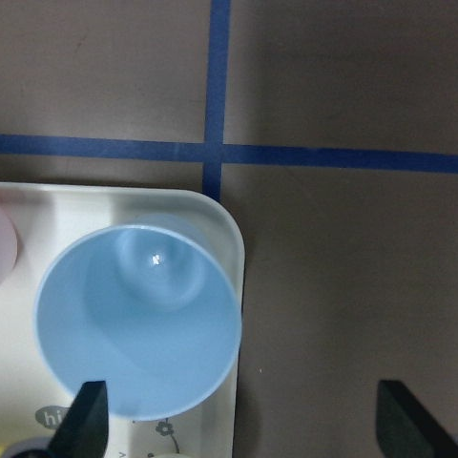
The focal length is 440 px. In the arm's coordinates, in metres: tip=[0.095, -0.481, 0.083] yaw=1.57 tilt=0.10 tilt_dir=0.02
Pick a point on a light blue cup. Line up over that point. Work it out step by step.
Light blue cup: at (138, 307)
Where the gripper would land: (234, 307)
Error right in the image ≈ -0.050 m
Error up in the image ≈ 0.005 m
Image right, in the arm's axes = (cos(yaw), sin(yaw)) = (cos(1.57), sin(1.57)) = (0.001, 1.000)
Image up, in the arm's axes = (-sin(yaw), cos(yaw)) = (-1.000, 0.001)
Move = error right × image right + error up × image up = -0.050 × (0.001, 1.000) + 0.005 × (-1.000, 0.001) = (-0.005, -0.050) m
Target = tip + move = (0.095, -0.481) + (-0.005, -0.050) = (0.090, -0.531) m
Length of the move = √((-0.005)² + (-0.050)²) = 0.050 m
Lined up already (within 0.02 m)? 0.050 ≥ 0.02, so no
